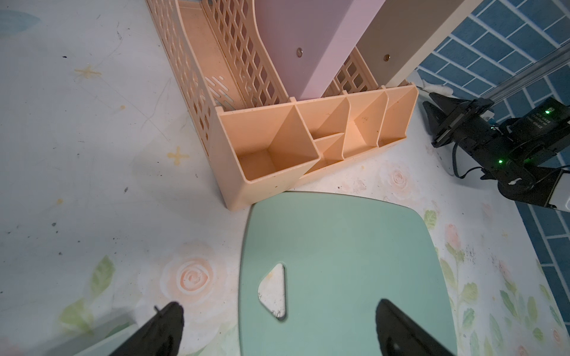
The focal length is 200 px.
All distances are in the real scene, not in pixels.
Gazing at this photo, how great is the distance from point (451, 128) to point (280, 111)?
0.420 m

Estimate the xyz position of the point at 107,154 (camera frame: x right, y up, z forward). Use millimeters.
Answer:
(-188, 35, 217)

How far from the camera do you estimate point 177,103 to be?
0.867ft

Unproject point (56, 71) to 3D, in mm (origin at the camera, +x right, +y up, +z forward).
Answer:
(-251, 124, 225)

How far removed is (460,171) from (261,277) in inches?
20.92

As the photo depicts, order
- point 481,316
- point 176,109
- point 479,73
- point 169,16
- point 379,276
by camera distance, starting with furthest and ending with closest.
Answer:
point 479,73
point 481,316
point 379,276
point 176,109
point 169,16

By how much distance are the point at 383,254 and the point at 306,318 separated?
0.513ft

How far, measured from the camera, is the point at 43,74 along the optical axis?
219 millimetres

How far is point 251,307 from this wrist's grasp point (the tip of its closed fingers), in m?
0.151

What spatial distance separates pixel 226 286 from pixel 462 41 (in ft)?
2.322

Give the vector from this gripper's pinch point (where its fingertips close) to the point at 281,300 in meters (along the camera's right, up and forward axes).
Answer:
(0.002, -0.074, 0.142)

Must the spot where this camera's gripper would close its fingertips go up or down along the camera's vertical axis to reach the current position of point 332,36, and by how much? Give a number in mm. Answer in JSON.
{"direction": "up", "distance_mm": 174}

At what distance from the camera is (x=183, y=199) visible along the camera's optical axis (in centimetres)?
23.1

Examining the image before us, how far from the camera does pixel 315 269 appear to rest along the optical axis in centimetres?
26.4

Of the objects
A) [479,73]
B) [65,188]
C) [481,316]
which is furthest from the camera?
[479,73]

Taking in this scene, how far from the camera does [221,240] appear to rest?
9.17 inches

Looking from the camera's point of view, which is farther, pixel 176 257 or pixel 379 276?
pixel 379 276

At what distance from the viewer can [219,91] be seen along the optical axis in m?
0.292

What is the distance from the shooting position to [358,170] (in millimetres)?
351

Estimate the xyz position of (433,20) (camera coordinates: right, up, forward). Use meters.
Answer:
(0.169, 0.173, 0.219)

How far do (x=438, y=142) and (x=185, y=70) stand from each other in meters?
0.524

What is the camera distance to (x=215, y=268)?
8.73 inches

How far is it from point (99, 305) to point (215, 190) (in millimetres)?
144

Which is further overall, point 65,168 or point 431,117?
point 431,117

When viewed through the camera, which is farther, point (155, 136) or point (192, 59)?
point (155, 136)

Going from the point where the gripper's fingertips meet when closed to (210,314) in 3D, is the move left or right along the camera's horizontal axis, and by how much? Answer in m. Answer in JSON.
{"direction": "left", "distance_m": 0.071}

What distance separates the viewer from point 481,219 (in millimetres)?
451
